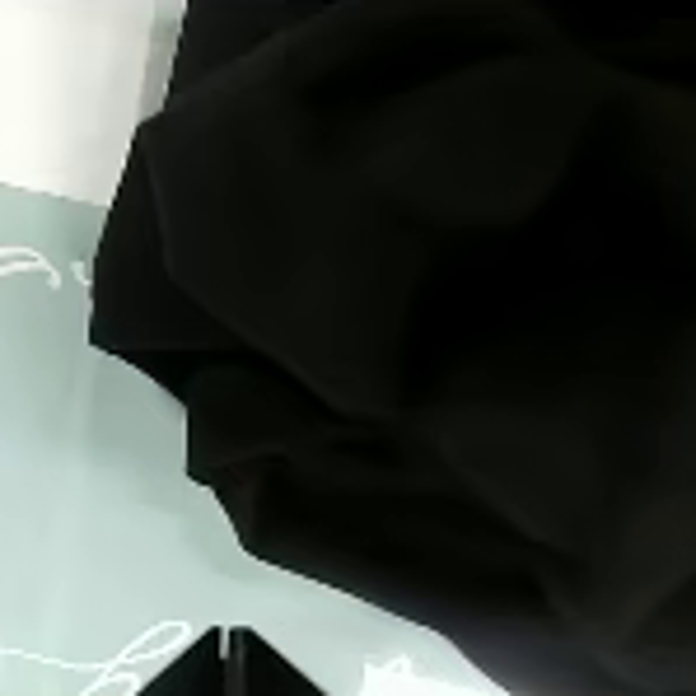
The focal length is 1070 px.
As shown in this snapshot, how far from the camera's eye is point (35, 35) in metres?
0.262

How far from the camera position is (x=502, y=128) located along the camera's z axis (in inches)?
8.41

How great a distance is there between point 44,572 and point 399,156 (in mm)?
173

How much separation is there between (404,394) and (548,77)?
66mm

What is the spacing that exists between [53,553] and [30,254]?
0.091 meters

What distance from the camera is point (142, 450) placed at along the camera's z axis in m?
0.299

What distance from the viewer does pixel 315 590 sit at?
1.026ft

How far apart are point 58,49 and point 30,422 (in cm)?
10.1

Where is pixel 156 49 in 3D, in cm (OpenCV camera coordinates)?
(-4.7, -7.3, 26.4)

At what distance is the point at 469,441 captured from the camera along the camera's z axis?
0.711ft

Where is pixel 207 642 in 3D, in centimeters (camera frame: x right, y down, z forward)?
(-2.4, 5.1, 18.0)

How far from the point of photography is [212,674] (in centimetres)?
16.4

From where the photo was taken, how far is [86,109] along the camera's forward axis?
0.880 feet

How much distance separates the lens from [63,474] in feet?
0.984

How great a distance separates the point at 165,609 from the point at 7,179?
0.134 meters

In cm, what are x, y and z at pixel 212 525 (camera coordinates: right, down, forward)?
(-3.9, 5.1, 30.6)

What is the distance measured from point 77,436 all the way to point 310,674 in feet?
0.341

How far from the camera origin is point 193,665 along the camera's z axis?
16.7 cm
